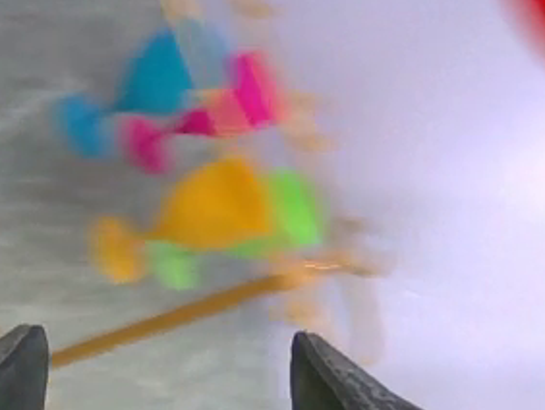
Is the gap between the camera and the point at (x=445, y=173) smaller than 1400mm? Yes
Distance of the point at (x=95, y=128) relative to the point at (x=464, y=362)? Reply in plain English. Close to 484mm.
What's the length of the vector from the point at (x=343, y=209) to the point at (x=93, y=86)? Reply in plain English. Around 344mm.
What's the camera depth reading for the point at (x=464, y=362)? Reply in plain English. Depth: 868mm.
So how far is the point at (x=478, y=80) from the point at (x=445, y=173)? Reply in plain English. Around 110mm.
